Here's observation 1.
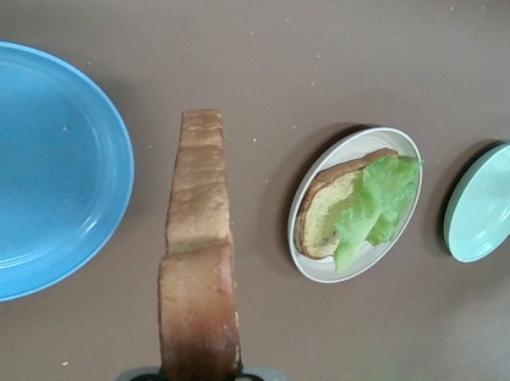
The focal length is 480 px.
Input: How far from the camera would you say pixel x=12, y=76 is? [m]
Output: 0.307
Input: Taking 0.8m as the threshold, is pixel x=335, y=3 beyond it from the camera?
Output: no
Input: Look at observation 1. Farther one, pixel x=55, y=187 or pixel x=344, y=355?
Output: pixel x=344, y=355
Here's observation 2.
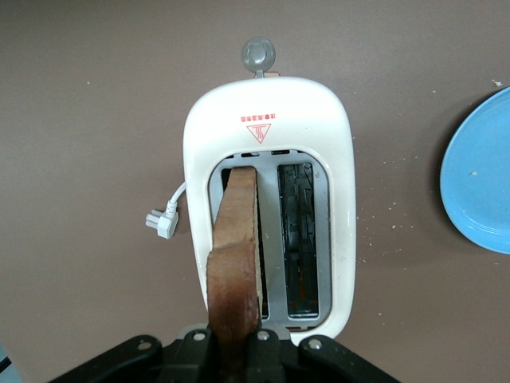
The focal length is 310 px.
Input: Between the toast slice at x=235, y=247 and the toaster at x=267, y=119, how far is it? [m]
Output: 0.110
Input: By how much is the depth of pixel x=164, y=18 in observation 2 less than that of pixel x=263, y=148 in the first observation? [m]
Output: 0.115
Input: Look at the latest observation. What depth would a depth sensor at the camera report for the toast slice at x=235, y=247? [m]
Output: 0.130
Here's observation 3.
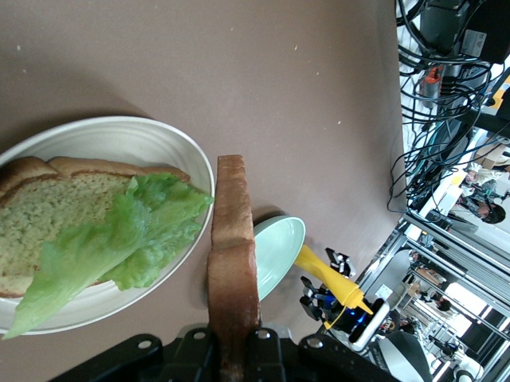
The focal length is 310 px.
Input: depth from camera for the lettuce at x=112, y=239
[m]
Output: 0.217
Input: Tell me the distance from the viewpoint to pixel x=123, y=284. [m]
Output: 0.266
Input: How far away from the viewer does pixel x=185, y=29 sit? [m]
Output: 0.223
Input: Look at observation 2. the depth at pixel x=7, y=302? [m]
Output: 0.471
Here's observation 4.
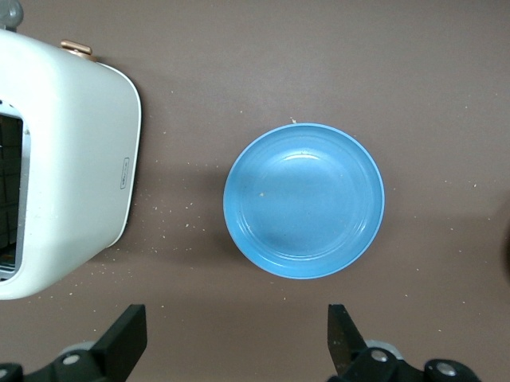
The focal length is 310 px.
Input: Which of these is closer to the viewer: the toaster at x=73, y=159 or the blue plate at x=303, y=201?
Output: toaster
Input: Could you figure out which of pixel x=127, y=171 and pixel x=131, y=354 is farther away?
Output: pixel x=127, y=171
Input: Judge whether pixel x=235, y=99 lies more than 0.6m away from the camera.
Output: no
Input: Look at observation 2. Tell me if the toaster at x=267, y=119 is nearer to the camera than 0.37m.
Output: yes
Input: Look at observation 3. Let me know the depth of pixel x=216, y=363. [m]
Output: 0.118
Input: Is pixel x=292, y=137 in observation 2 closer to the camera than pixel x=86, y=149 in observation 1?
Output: yes
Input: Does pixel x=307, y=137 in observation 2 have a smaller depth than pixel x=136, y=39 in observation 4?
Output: yes
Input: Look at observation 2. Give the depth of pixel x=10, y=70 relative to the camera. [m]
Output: 0.380
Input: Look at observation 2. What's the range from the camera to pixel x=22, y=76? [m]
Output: 0.381
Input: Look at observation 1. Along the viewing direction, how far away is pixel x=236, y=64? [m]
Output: 0.408
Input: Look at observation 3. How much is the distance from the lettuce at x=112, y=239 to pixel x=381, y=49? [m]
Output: 0.426
